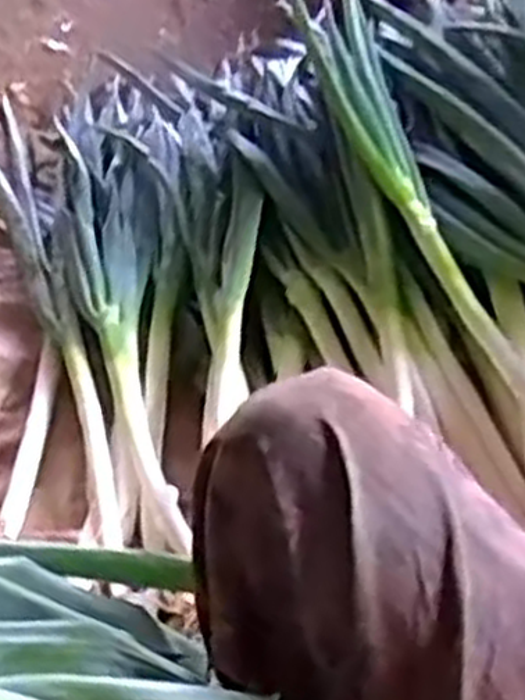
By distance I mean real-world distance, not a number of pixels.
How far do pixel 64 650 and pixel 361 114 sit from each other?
0.734 metres

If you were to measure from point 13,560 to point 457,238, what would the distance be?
0.598 metres

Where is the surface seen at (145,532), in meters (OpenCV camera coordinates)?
(-0.114, 0.179, 1.014)

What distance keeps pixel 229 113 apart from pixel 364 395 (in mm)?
827

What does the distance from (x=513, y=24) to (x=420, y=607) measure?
87.0 centimetres

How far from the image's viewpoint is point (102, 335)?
3.842 ft

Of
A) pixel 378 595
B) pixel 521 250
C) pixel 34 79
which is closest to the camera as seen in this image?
pixel 378 595

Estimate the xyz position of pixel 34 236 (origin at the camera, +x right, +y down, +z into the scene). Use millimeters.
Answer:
(-300, -148, 1373)

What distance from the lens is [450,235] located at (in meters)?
1.054

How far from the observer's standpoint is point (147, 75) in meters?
1.582

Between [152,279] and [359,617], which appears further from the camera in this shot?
[152,279]

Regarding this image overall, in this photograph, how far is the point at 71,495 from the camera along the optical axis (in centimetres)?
109.5

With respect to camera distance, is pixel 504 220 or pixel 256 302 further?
pixel 256 302

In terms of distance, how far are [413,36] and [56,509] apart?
663mm

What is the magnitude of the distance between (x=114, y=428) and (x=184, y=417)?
88mm

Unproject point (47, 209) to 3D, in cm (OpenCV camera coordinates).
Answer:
(-29.7, -19.4, 144.9)

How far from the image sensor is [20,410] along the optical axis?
1165mm

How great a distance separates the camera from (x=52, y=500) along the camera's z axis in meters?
1.109

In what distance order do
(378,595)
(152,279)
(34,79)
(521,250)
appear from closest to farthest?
(378,595) < (521,250) < (152,279) < (34,79)

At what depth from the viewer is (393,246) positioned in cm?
106.6

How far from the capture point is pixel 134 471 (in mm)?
1058

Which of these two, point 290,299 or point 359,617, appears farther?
point 290,299

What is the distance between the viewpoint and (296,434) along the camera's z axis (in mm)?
527
